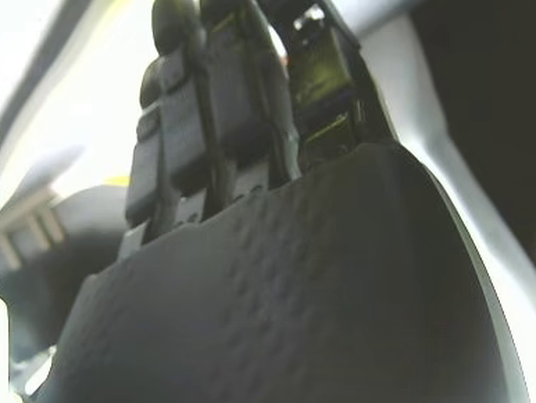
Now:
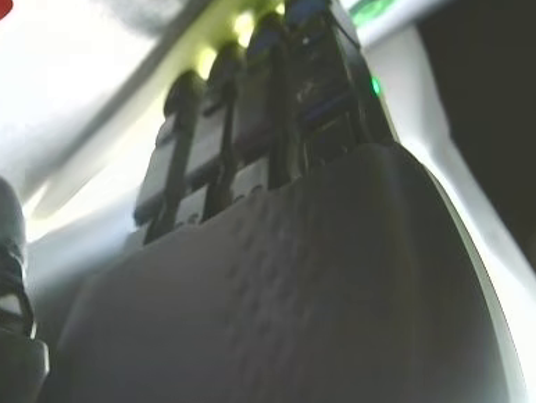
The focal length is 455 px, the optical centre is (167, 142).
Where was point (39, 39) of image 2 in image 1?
out of view
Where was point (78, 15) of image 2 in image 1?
out of view
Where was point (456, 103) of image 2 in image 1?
[452, 94]
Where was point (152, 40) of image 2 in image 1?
out of view
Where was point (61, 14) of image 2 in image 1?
out of view
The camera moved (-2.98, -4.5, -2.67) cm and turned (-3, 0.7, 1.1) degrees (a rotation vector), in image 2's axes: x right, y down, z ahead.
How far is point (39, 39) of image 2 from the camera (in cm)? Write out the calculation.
In image 1: out of view, so can't triangulate
Estimated depth ≈ 15.8 cm
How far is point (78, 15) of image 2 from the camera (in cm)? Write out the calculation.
In image 1: out of view, so can't triangulate
Estimated depth ≈ 15.7 cm
